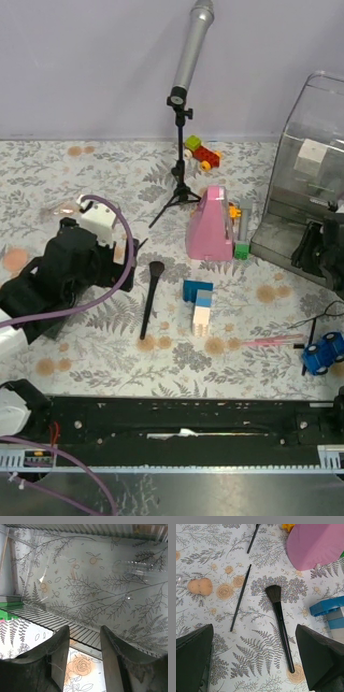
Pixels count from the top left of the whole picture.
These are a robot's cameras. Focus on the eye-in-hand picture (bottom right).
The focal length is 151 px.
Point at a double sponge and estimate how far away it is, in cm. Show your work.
Location: (200, 586)
Endpoints: (187, 586), (212, 586)
Apparent span = 212 − 187 = 25 px
Actual span ≈ 5.5 cm
Distance from the camera = focal length × actual span ÷ apparent span = 151 × 5.5 ÷ 25 = 33.2 cm
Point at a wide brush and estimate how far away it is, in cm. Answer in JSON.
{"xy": [280, 625], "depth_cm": 32.4}
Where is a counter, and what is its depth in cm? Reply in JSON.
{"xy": [176, 545], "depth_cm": 37.7}
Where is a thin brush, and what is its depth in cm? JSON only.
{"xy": [240, 597], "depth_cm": 34.4}
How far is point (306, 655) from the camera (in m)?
0.119
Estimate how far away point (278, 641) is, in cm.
32.6
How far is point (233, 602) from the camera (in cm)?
34.5
